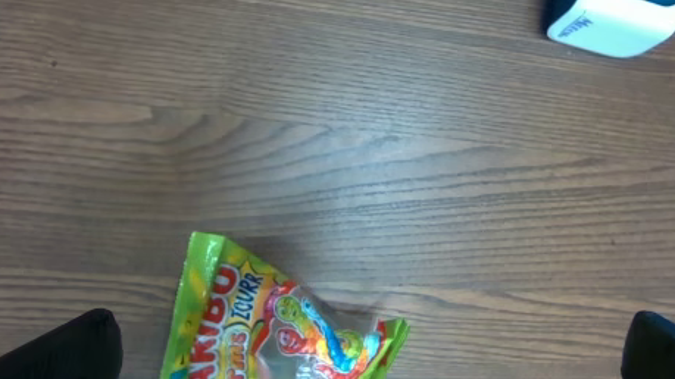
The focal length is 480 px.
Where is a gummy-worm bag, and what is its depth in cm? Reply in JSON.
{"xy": [277, 363], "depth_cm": 31.9}
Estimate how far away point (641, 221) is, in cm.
42.2
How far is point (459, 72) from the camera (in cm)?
39.5
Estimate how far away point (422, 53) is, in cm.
39.0
